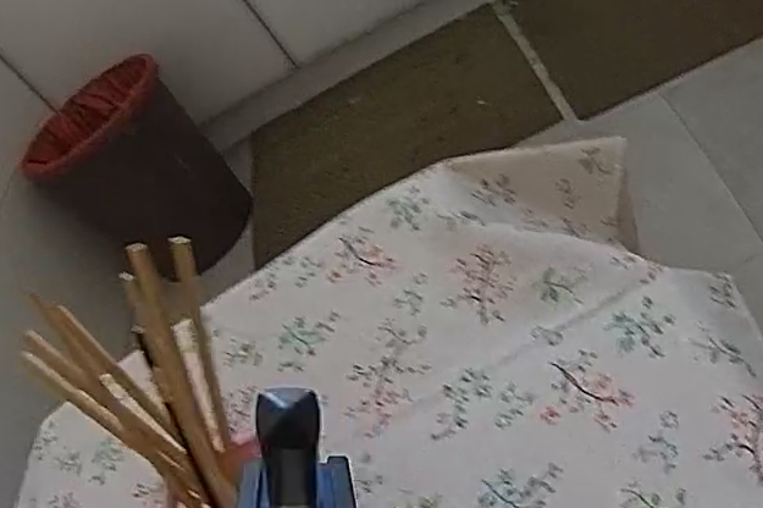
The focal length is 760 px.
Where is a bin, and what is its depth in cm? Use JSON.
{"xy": [122, 156], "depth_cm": 103.2}
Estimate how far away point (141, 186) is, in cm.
107.6
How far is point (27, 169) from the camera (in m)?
1.079
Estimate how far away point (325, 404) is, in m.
0.522
